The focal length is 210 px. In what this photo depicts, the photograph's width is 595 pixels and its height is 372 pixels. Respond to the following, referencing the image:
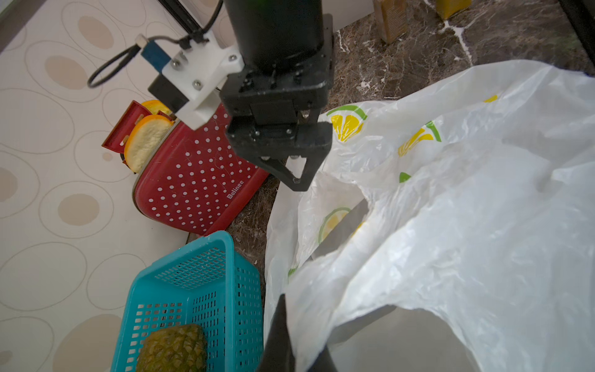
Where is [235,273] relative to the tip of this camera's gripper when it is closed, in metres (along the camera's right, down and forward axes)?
(-0.083, 0.064, 0.196)

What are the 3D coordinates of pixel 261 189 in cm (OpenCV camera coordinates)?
(-7.4, 0.8, 45.8)

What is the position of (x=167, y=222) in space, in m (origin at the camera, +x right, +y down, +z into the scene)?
(-0.232, 0.062, 0.379)

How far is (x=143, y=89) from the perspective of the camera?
20.50 inches

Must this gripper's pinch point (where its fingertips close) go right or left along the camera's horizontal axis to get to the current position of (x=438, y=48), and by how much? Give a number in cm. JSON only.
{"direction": "right", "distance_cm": 24.8}

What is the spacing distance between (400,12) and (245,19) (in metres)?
0.407

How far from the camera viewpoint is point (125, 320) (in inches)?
13.96

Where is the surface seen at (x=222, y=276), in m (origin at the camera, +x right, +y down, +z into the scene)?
(-0.137, 0.161, 0.396)

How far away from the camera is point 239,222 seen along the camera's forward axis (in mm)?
455

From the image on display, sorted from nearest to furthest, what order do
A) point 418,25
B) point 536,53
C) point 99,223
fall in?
1. point 536,53
2. point 418,25
3. point 99,223

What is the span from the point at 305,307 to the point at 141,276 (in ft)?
1.394

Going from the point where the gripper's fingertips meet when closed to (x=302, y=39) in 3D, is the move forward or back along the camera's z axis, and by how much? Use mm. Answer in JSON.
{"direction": "forward", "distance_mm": 19}

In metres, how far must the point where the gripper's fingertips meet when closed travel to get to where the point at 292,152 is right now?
0.080

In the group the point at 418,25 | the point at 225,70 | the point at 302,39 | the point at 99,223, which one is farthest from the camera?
the point at 99,223

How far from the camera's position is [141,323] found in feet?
1.204

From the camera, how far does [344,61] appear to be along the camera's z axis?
47.3 cm

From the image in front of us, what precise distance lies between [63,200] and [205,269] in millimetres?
296

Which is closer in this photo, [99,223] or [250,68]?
[250,68]

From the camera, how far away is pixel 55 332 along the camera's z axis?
0.364 m

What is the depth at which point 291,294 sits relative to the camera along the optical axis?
0.090 m

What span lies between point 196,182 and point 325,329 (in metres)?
0.350

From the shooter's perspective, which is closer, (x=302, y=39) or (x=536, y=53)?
(x=302, y=39)

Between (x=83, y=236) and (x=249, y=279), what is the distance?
0.355m

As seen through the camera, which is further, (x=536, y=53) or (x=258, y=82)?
(x=536, y=53)

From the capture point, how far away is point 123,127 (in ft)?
1.072

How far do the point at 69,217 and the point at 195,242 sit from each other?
0.276 metres

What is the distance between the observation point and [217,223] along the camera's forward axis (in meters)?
0.436
